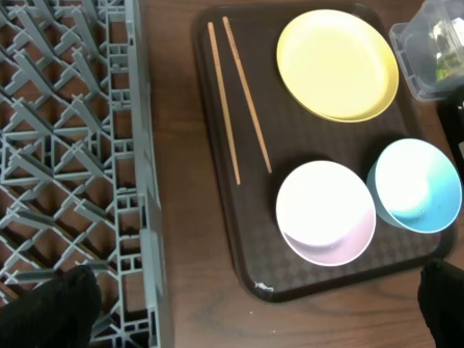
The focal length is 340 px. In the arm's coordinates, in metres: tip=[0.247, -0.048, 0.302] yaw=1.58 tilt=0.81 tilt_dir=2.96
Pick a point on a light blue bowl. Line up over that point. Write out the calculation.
Light blue bowl: pixel (413, 183)
Going straight down, the gripper lands at: (199, 278)
Gap right in the image: about 0.279 m
Gap up in the image: about 0.123 m
Image right, in the arm's axes = (cos(yaw), sin(yaw)) = (cos(1.58), sin(1.58)) = (-0.009, 1.000)
Image up, in the arm's axes = (-sin(yaw), cos(yaw)) = (-1.000, -0.009)
Move = gap right * image right + gap up * image up = 0.279 * (-0.009, 1.000) + 0.123 * (-1.000, -0.009) = (-0.126, 0.278) m
New position = tip + move = (0.247, -0.048) + (-0.126, 0.278) = (0.121, 0.230) m
Length of the move = sqrt((-0.126)^2 + 0.278^2) = 0.305 m
Lined up before moving (within 0.02 m)? 0.305 >= 0.02, so no
